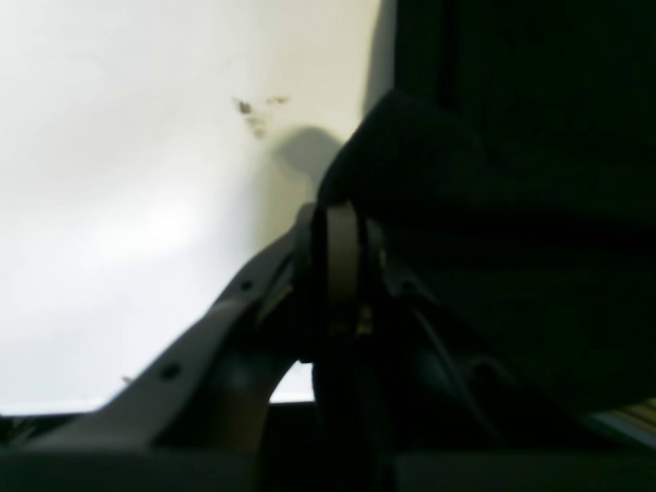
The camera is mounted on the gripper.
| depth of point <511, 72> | 151 millimetres. |
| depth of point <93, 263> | 121 millimetres. |
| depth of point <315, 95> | 131 millimetres. |
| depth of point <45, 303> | 119 millimetres. |
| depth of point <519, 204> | 154 millimetres. |
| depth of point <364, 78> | 136 millimetres. |
